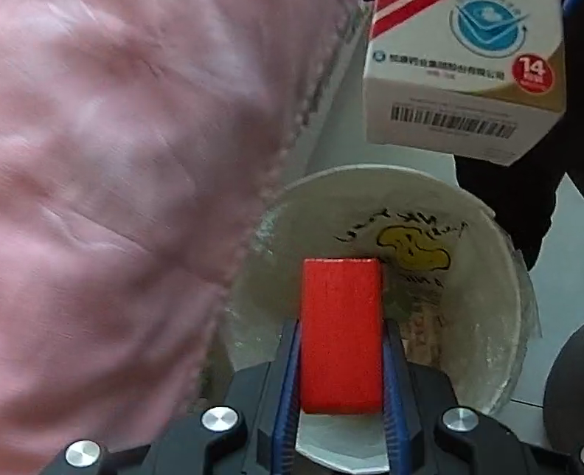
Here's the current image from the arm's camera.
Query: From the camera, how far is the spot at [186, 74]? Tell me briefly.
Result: It's about 18.0 centimetres away.
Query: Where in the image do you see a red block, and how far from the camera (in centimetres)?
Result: [342, 331], 10.8 centimetres
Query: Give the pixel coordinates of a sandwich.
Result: I'd need a view that shows the sandwich, and this one doesn't.
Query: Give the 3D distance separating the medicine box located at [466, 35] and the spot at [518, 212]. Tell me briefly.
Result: It comes to 38.3 centimetres.
